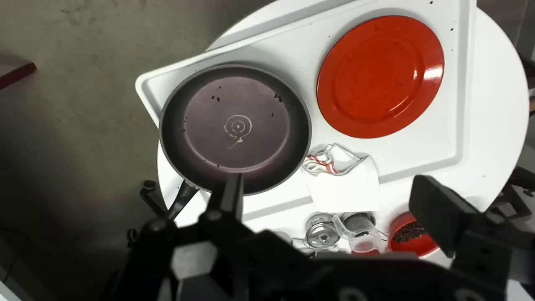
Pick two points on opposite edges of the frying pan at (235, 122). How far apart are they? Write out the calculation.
Physical size ≈ 31.4 cm
Opposite edges: (163, 152), (305, 107)
Size in the image = √((305 - 163)² + (152 - 107)²) = 149 px
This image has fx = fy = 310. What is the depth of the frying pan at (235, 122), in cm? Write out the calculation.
Depth = focal length × physical size / size in the image = 310 × 31.4 / 149 = 65.3 cm
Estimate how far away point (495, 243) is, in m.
0.097
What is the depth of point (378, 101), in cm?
66.4
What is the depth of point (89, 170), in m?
1.589
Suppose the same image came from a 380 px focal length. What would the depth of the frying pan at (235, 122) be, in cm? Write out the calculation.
Depth = focal length × physical size / size in the image = 380 × 31.4 / 149 = 80.1 cm
